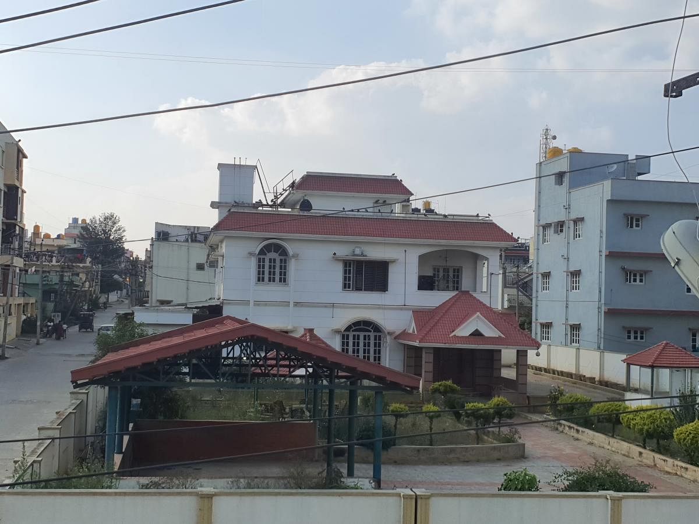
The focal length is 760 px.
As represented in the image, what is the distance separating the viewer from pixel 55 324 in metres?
56.9

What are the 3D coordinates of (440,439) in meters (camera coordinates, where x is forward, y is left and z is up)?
(21.17, -2.53, -4.92)

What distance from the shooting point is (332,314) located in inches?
1252

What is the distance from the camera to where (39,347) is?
4872 cm

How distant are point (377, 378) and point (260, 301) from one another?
17026 millimetres

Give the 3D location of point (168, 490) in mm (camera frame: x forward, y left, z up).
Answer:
(11383, 2699, -3411)

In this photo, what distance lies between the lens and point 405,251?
3228 cm

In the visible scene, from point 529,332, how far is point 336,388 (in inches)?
1547

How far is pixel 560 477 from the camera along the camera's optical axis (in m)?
15.2

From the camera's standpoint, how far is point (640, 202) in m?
37.9

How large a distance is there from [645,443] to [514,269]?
47999mm

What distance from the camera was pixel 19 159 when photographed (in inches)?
2117

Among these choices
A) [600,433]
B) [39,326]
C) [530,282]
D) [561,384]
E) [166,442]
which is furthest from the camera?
[530,282]

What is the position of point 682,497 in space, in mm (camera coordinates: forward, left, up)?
(11977, -5235, -3699)

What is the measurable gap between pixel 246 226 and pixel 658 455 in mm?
17882

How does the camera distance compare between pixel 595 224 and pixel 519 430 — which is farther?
pixel 595 224

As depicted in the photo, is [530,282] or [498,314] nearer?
[498,314]

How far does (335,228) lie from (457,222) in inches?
210

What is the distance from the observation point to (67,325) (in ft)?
214

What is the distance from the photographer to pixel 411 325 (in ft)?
103

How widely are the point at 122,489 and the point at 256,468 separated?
5.90 metres

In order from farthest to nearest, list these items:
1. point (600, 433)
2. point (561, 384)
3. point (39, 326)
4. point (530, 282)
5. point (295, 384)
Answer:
point (530, 282), point (39, 326), point (561, 384), point (600, 433), point (295, 384)

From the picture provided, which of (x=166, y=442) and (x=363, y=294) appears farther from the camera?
(x=363, y=294)
